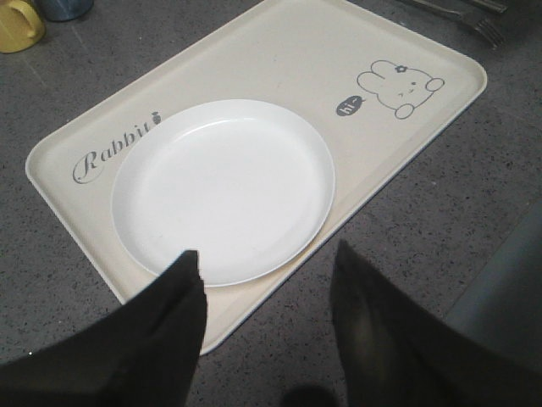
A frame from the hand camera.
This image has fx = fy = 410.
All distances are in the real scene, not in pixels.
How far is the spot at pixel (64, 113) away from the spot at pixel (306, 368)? They're about 35.3 cm apart.
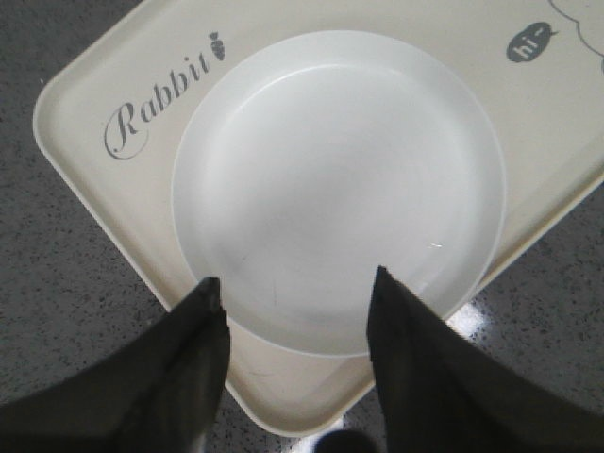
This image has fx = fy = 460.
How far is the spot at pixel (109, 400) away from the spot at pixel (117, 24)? They're about 28.8 cm apart.
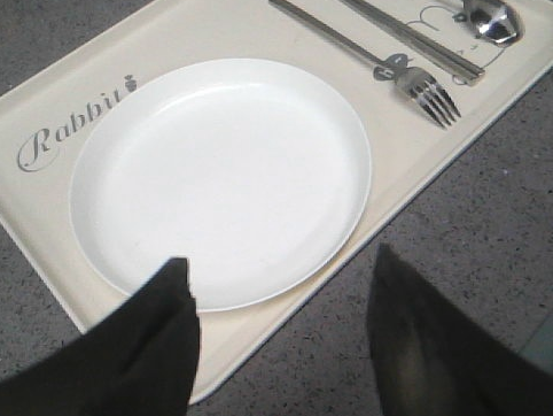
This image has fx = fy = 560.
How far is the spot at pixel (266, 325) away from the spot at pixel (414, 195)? They're about 11.7 cm apart.
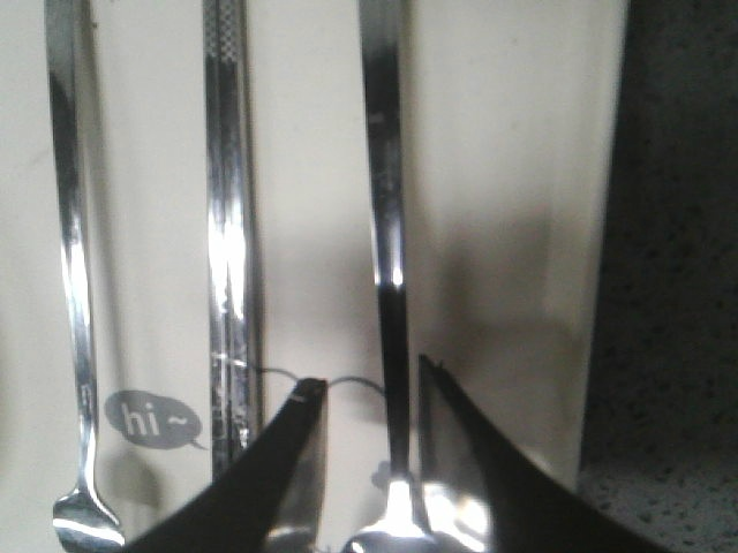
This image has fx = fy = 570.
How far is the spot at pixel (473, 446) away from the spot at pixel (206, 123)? They're about 9.2 cm apart.
